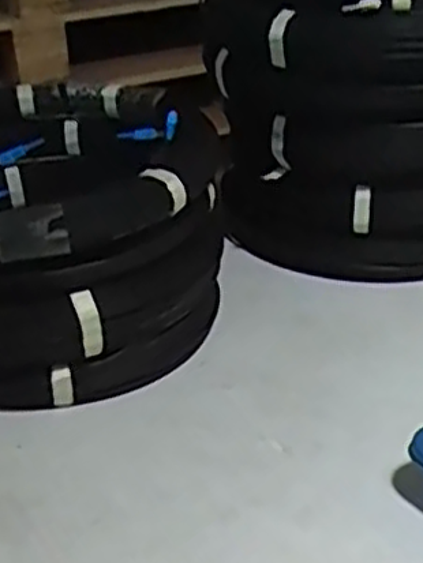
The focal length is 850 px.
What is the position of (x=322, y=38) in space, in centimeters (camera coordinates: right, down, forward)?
(8.7, -18.8, 69.1)

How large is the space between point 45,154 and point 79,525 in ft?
1.28

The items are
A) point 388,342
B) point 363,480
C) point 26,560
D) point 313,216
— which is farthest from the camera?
point 313,216

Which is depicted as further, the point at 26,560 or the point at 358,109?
the point at 358,109

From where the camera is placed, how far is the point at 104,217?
22.21 inches

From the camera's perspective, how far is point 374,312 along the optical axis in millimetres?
718

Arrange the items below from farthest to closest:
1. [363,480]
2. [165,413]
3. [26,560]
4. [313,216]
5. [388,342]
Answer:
[313,216] → [388,342] → [165,413] → [363,480] → [26,560]

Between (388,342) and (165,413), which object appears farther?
(388,342)

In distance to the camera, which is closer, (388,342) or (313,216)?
(388,342)

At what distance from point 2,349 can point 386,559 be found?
0.30 meters

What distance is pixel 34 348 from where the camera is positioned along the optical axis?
0.59 meters

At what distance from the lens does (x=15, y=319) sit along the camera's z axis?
1.908 ft

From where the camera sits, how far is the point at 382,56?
0.68 meters

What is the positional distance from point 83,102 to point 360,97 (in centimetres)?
24.4

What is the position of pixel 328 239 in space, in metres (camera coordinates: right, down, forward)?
(0.102, -0.036, 0.752)

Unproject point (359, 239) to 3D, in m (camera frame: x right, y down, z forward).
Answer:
(0.129, -0.036, 0.749)

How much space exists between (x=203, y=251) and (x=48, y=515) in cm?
22.2

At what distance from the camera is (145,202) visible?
0.58 meters

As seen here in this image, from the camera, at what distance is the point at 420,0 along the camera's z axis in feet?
2.19

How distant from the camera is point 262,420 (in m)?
0.61

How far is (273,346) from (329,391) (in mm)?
73

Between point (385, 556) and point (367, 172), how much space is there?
1.129 ft

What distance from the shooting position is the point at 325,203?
0.74 metres
